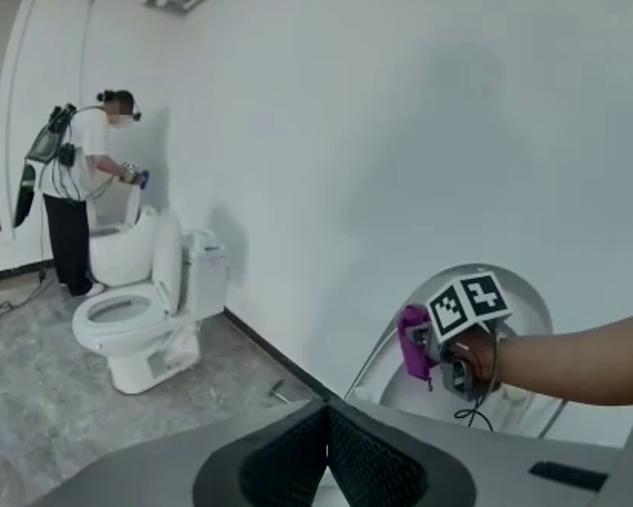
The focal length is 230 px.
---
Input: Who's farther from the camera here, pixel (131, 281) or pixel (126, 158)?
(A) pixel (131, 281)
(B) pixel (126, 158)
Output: (B) pixel (126, 158)
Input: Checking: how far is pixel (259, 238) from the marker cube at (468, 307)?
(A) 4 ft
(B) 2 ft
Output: (A) 4 ft
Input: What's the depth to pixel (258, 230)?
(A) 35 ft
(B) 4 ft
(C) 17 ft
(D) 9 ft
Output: (B) 4 ft
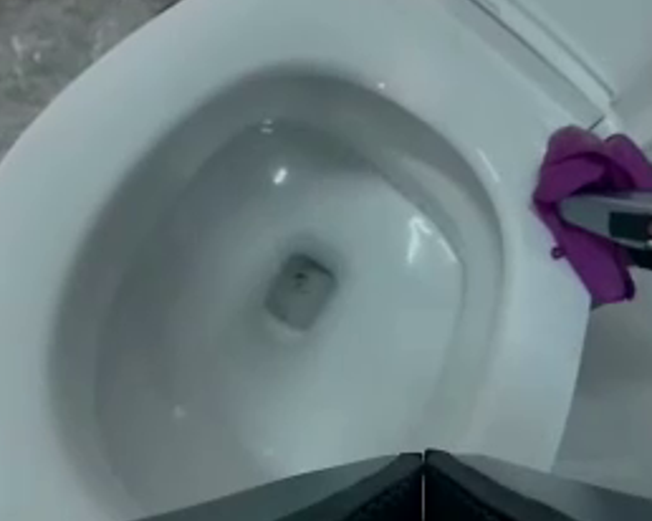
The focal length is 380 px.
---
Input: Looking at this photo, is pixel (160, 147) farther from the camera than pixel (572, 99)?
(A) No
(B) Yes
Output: (A) No
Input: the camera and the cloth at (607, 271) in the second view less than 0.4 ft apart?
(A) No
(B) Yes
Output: (A) No
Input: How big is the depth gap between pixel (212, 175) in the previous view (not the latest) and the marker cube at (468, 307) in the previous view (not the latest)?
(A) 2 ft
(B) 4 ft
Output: (B) 4 ft
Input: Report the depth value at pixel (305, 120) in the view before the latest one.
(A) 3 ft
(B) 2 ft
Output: (A) 3 ft
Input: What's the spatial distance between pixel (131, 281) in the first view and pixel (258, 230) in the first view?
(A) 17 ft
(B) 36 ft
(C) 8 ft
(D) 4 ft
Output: (D) 4 ft
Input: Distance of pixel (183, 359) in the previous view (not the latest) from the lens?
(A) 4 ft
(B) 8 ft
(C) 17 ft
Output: (A) 4 ft
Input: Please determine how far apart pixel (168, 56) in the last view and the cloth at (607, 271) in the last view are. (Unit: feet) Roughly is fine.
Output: 1 ft.
